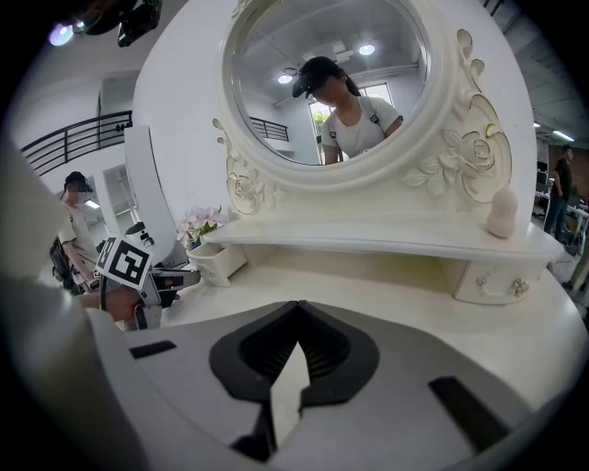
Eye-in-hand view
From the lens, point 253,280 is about 28.6 centimeters away.
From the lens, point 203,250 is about 34.9 centimeters away.
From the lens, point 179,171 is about 61.5 centimeters away.
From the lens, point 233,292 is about 26.4 centimeters away.
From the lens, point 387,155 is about 17.6 centimeters away.
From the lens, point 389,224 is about 18.4 centimeters away.
